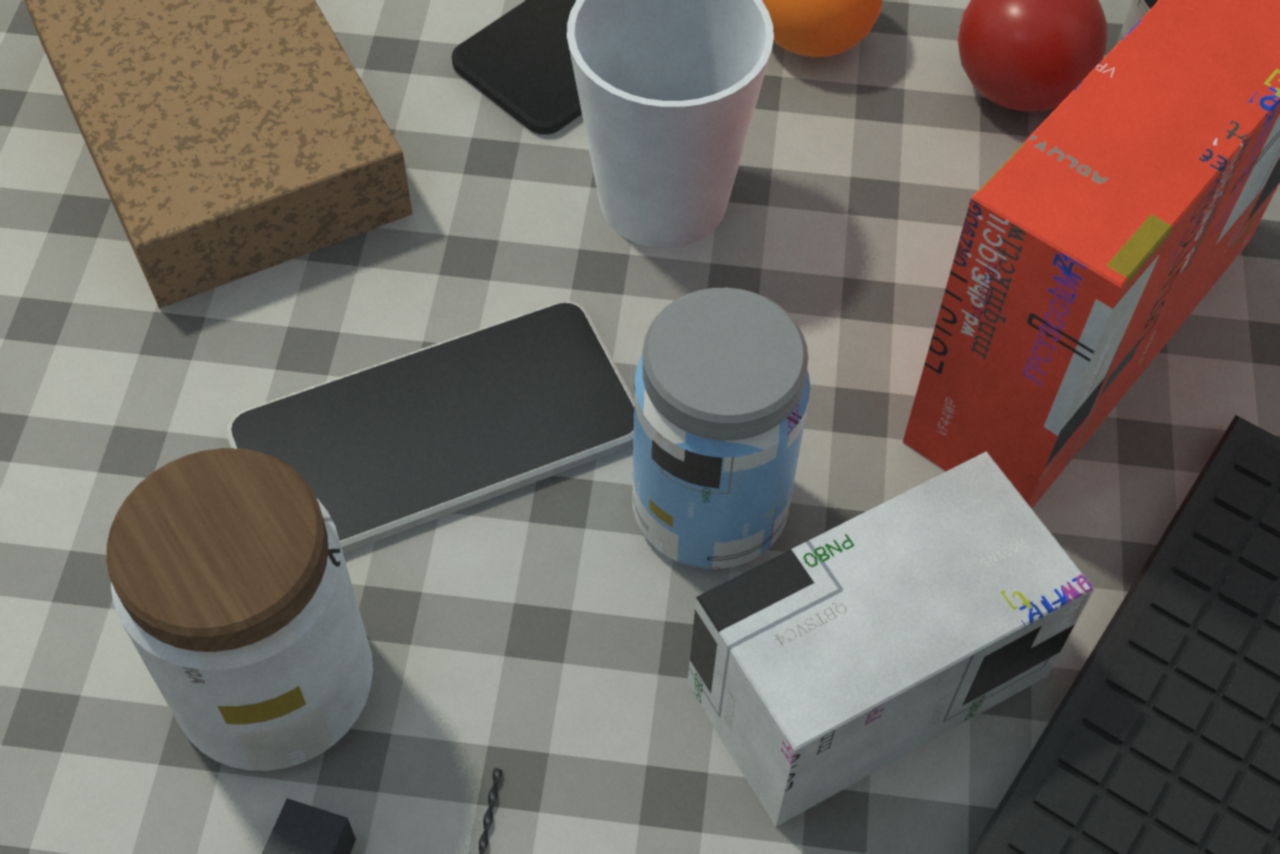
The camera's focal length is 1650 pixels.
Which of these is closer to the viewer: the cup seen at (667, 144) or the box seen at (882, 635)?
A) the cup
B) the box
B
So how far away from us is the phone seen at (449, 423) in this picture?
A) 439 millimetres
B) 673 millimetres
C) 187 millimetres
D) 287 millimetres
B
Nearer to camera: the surface at (831, 693), or the surface at (1193, 592)?
A) the surface at (831, 693)
B) the surface at (1193, 592)
A
What distance is the jar seen at (718, 426) from the camera at?
A) 560 millimetres
B) 340 millimetres
A
